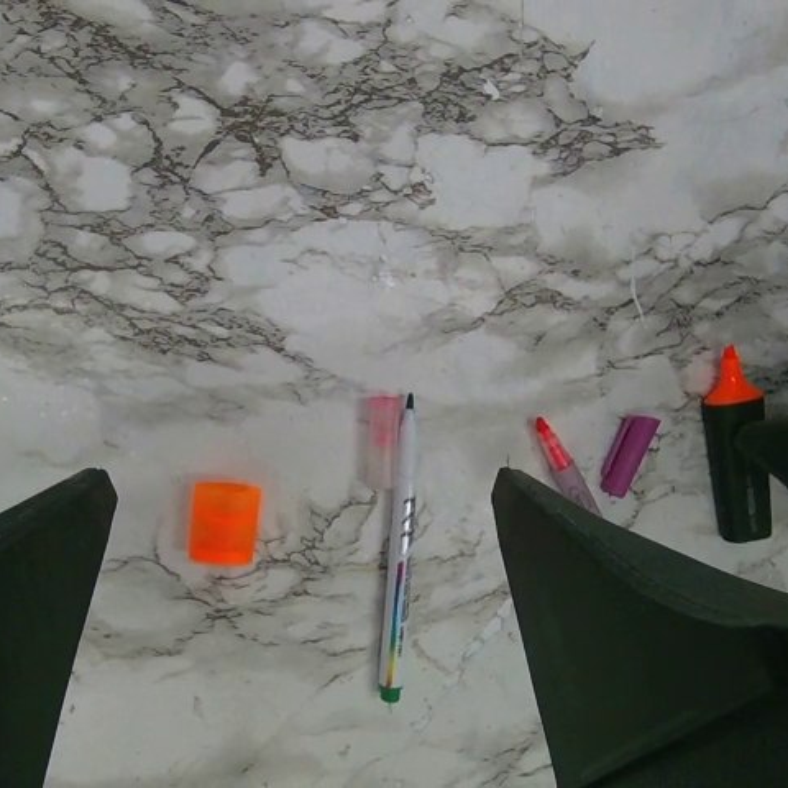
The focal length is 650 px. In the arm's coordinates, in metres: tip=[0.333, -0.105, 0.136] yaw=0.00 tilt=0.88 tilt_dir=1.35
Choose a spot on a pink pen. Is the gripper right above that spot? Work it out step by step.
Pink pen: pixel (568, 480)
Going straight down, the gripper lands at: (237, 441)
Offset right in the image ≈ 0.152 m
Offset up in the image ≈ -0.020 m
Image right, in the arm's axes = (cos(yaw), sin(yaw)) = (cos(0.00), sin(0.00)) = (1.000, 0.000)
Image up, in the arm's axes = (-sin(yaw), cos(yaw)) = (0.000, 1.000)
Move = offset right × image right + offset up × image up = 0.152 × (1.000, 0.000) + (-0.020) × (0.000, 1.000) = (0.152, -0.020) m
New position = tip + move = (0.333, -0.105) + (0.152, -0.020) = (0.485, -0.125) m
Length of the move = √(0.152² + (-0.020)²) = 0.153 m
Lined up (within 0.02 m)? 0.153 ≥ 0.02, so no
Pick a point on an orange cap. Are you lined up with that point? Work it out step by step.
Orange cap: pixel (222, 529)
Going straight down, the gripper lands at: (237, 441)
Offset right in the image ≈ -0.007 m
Offset up in the image ≈ -0.034 m
Image right, in the arm's axes = (cos(yaw), sin(yaw)) = (cos(0.00), sin(0.00)) = (1.000, 0.000)
Image up, in the arm's axes = (-sin(yaw), cos(yaw)) = (0.000, 1.000)
Move = offset right × image right + offset up × image up = -0.007 × (1.000, 0.000) + (-0.034) × (0.000, 1.000) = (-0.007, -0.034) m
New position = tip + move = (0.333, -0.105) + (-0.007, -0.034) = (0.326, -0.139) m
Length of the move = √((-0.007)² + (-0.034)²) = 0.035 m
Lined up (within 0.02 m)? 0.035 ≥ 0.02, so no
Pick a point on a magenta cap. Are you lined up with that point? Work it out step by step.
Magenta cap: pixel (634, 435)
Going straight down, the gripper lands at: (237, 441)
Offset right in the image ≈ 0.188 m
Offset up in the image ≈ 0.000 m
Image right, in the arm's axes = (cos(yaw), sin(yaw)) = (cos(0.00), sin(0.00)) = (1.000, 0.000)
Image up, in the arm's axes = (-sin(yaw), cos(yaw)) = (0.000, 1.000)
Move = offset right × image right + offset up × image up = 0.188 × (1.000, 0.000) + 0.000 × (0.000, 1.000) = (0.188, 0.000) m
New position = tip + move = (0.333, -0.105) + (0.188, 0.000) = (0.521, -0.105) m
Length of the move = √(0.188² + 0.000²) = 0.188 m
Lined up (within 0.02 m)? 0.188 ≥ 0.02, so no
